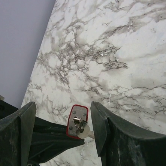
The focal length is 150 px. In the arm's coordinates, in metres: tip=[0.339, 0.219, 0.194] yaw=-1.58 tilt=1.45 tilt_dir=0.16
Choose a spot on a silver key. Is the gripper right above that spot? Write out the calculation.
Silver key: at (85, 130)
Spot straight below the gripper: (73, 106)
Offset right in the picture ≈ 0.009 m
Offset up in the picture ≈ -0.026 m
Picture right, in the arm's axes = (cos(yaw), sin(yaw)) = (cos(-1.58), sin(-1.58)) = (-0.009, -1.000)
Picture up, in the arm's axes = (-sin(yaw), cos(yaw)) = (1.000, -0.009)
Move = offset right * picture right + offset up * picture up = 0.009 * (-0.009, -1.000) + (-0.026) * (1.000, -0.009) = (-0.026, -0.009) m
New position = tip + move = (0.339, 0.219) + (-0.026, -0.009) = (0.313, 0.210) m
Length of the move = sqrt((-0.026)^2 + (-0.009)^2) = 0.028 m
Lined up (within 0.02 m)? 0.028 >= 0.02, so no
